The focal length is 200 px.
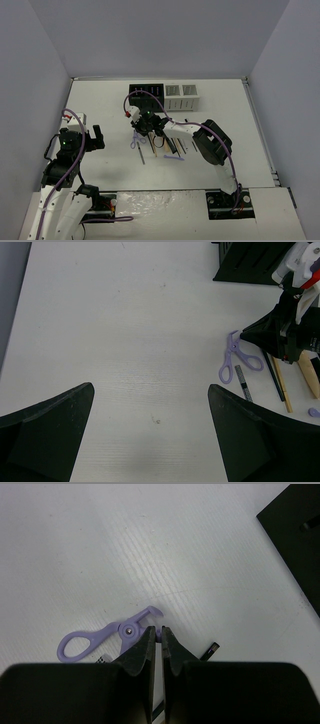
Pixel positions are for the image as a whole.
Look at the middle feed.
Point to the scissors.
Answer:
(234, 348)

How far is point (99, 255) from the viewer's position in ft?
1.370

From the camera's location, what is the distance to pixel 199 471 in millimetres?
332

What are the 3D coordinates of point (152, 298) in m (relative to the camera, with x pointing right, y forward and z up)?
(-0.012, 0.401, 0.137)

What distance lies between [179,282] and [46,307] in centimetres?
27.4

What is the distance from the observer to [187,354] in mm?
378

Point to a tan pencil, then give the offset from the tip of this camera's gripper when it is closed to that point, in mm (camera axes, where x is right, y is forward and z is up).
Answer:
(283, 387), offset (244, 219, -25)

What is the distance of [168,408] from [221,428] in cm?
23.7

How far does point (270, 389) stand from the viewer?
1.219 feet

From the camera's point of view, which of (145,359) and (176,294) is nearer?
(145,359)

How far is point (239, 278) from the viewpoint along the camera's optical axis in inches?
15.93

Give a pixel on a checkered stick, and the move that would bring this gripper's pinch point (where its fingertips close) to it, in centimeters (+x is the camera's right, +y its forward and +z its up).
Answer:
(243, 383), offset (16.8, 21.8, -1.8)

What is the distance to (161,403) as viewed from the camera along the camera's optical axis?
355 millimetres

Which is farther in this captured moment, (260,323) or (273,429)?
(260,323)

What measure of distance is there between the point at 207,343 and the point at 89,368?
0.754 feet

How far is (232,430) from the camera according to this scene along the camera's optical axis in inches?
4.07

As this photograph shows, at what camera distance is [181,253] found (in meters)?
0.430

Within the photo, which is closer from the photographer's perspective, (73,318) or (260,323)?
(260,323)

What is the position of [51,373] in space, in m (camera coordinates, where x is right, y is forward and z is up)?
(-0.196, 0.356, -0.016)

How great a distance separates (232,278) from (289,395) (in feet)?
0.857
